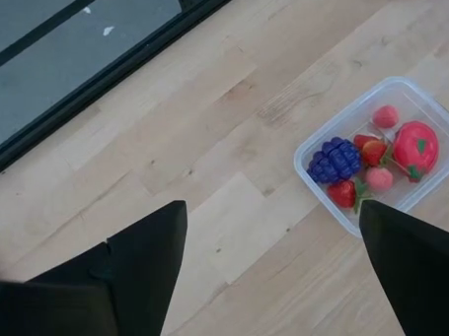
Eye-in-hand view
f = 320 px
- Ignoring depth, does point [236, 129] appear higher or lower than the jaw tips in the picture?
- Point [236, 129] is higher in the picture.
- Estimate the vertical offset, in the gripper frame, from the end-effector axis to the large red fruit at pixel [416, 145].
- It's 4.6 centimeters down.
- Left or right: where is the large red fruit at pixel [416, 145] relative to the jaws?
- Right, I think.
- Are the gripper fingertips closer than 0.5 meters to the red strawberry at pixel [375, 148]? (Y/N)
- Y.
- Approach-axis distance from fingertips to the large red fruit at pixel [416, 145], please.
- Close to 23.6 centimeters.
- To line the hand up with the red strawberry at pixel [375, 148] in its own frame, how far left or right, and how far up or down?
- It's 13.1 centimeters right and 5.1 centimeters down in the gripper's frame.
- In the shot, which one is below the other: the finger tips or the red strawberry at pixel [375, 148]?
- The finger tips appear below the red strawberry at pixel [375, 148] in the shot.
